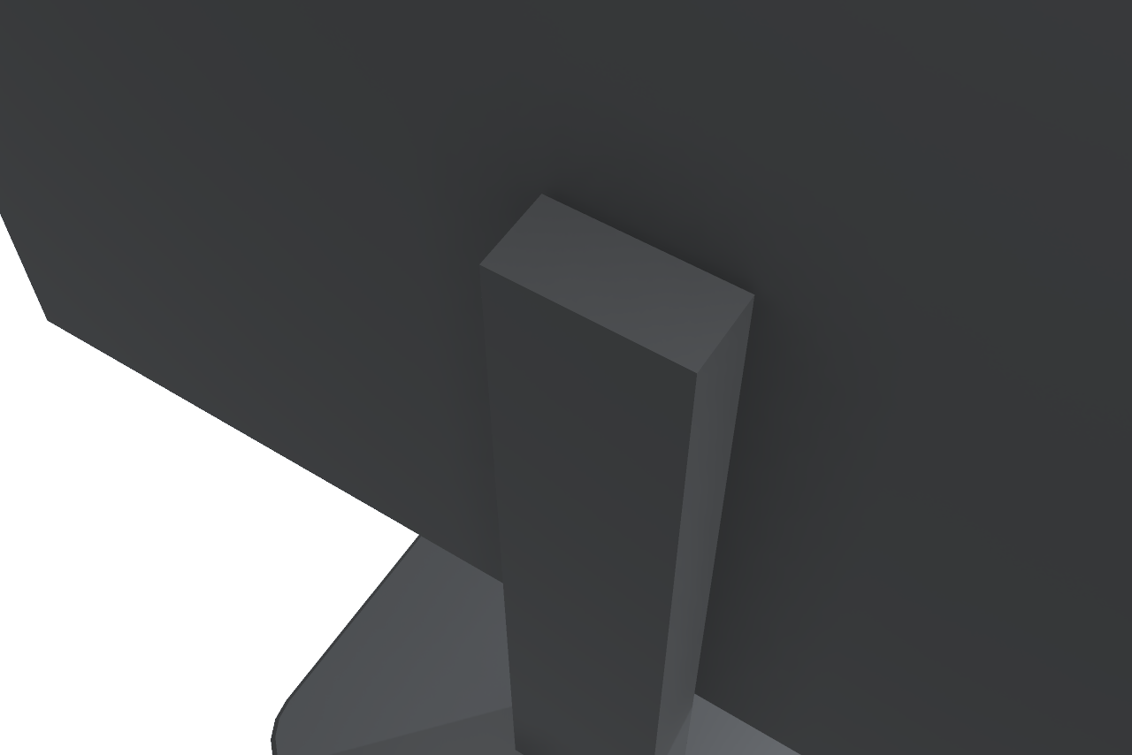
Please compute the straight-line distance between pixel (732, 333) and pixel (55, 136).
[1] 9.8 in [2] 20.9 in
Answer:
[1]
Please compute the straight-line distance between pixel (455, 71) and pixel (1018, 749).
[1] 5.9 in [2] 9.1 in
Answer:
[2]
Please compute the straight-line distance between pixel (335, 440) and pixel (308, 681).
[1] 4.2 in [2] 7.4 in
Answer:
[1]
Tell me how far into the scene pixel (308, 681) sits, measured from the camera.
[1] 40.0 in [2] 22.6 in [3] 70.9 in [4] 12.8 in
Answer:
[2]
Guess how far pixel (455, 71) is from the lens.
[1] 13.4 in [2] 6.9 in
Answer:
[1]
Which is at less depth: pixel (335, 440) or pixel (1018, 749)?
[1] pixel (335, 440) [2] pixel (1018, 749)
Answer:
[2]
